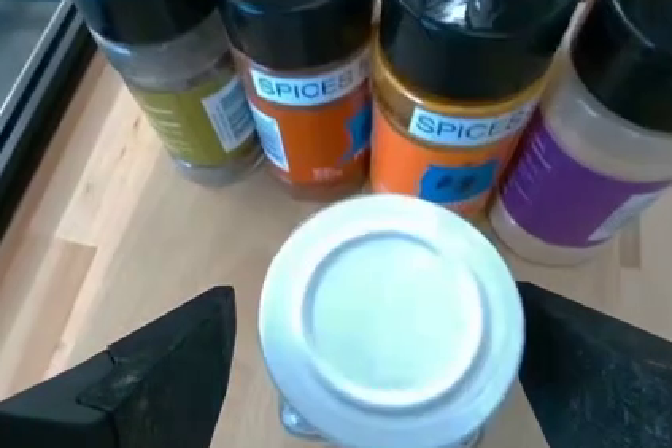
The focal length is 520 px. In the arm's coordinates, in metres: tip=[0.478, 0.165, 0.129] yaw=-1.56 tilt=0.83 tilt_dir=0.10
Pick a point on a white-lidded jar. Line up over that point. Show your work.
White-lidded jar: at (386, 323)
Spot straight below the gripper: (365, 305)
Error right in the image ≈ 0.004 m
Error up in the image ≈ -0.010 m
Image right, in the arm's axes = (cos(yaw), sin(yaw)) = (cos(-1.56), sin(-1.56)) = (0.011, -1.000)
Image up, in the arm's axes = (-sin(yaw), cos(yaw)) = (1.000, 0.011)
Move = error right × image right + error up × image up = 0.004 × (0.011, -1.000) + (-0.010) × (1.000, 0.011) = (-0.010, -0.004) m
Target = tip + move = (0.478, 0.165) + (-0.010, -0.004) = (0.468, 0.161) m
Distance to move = √((-0.010)² + (-0.004)²) = 0.011 m
Lined up before the move (within 0.02 m)? 0.011 < 0.02, so yes
